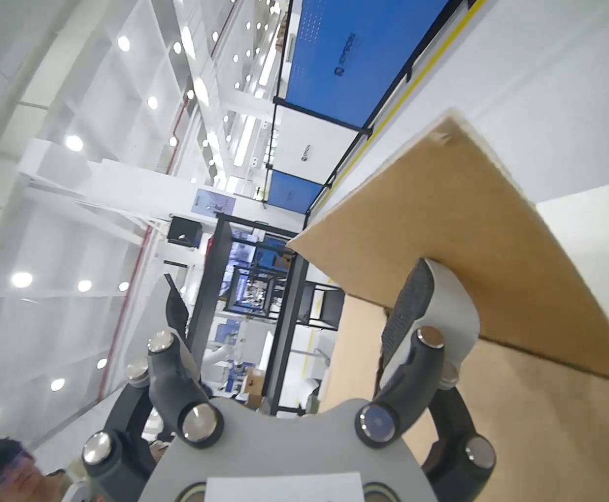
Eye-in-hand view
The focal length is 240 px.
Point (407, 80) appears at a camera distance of 6.6ft.
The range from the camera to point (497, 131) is 3.3ft.
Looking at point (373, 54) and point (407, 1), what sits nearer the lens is point (407, 1).
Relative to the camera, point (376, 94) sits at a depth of 7.0ft.
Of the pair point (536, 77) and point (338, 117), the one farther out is point (338, 117).
